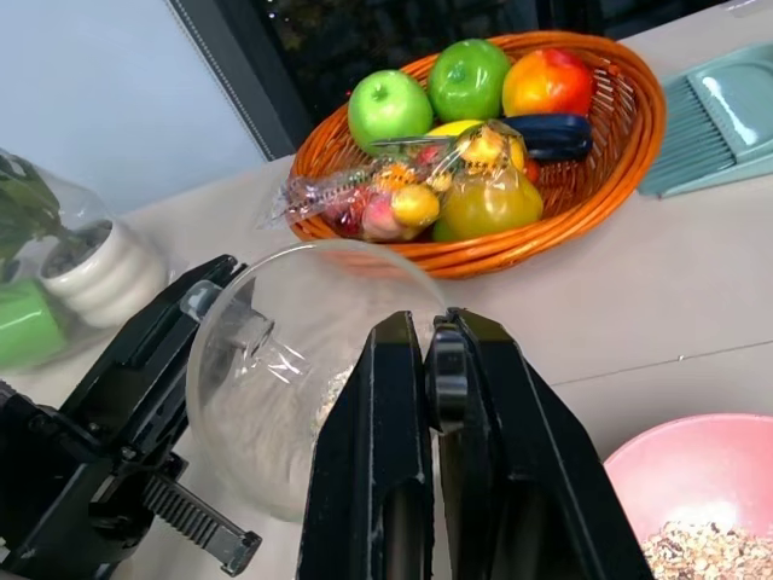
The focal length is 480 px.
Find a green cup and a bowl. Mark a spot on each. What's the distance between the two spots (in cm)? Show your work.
Green cup: at (33, 337), depth ≈ 40.2 cm
Bowl: at (696, 470), depth ≈ 20.2 cm
Gap across the image ≈ 43.0 cm
Depth gap = 40.2 − 20.2 = 20.0 cm
Total distance = √(gap across the image² + depth gap²) = √(43.0² + 20.0²) = 47.4 cm
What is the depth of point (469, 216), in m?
0.300
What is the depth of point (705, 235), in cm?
30.6
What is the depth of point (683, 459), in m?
0.202
